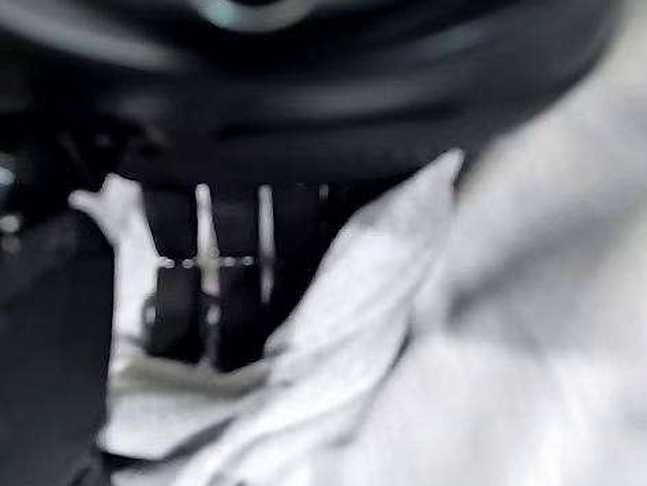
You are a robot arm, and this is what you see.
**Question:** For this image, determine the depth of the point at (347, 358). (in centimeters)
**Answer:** 9.5

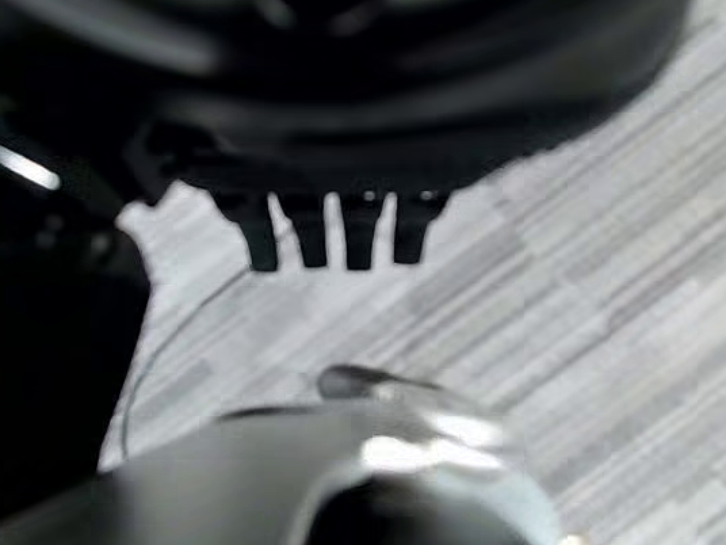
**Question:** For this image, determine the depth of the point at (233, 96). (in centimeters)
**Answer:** 5.1

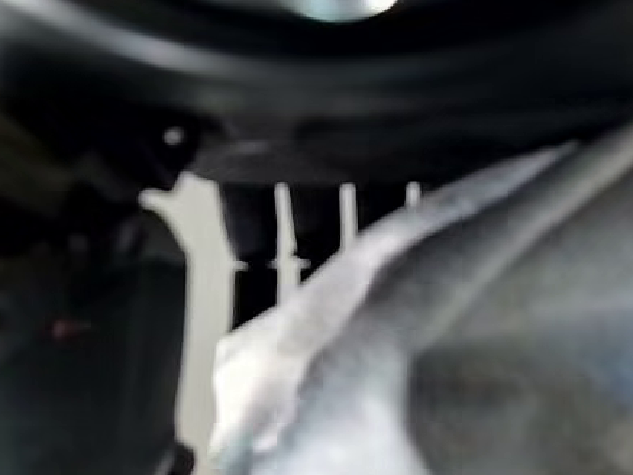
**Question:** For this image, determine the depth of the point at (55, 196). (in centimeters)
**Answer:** 5.5

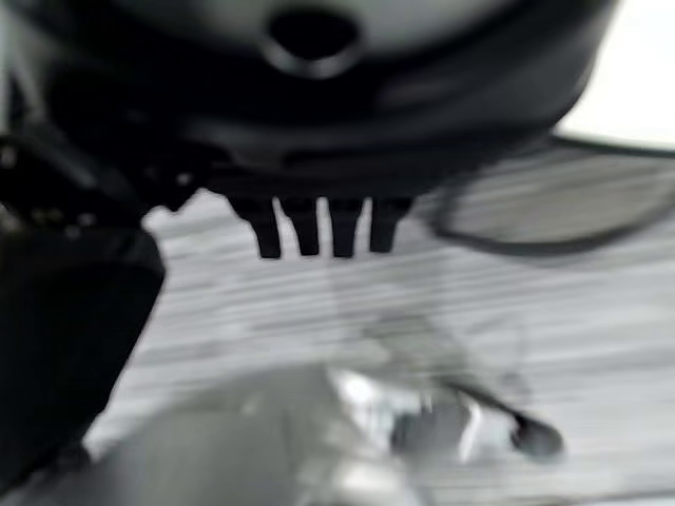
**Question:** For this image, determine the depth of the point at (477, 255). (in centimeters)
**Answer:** 55.0

